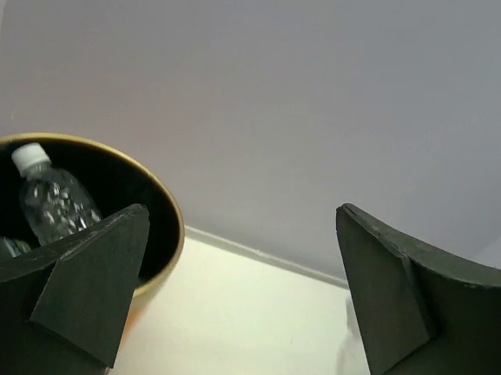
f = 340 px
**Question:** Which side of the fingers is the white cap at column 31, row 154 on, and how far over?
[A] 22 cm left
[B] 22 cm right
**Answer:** A

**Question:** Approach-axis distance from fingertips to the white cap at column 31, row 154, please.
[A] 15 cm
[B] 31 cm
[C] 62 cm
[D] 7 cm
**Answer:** A

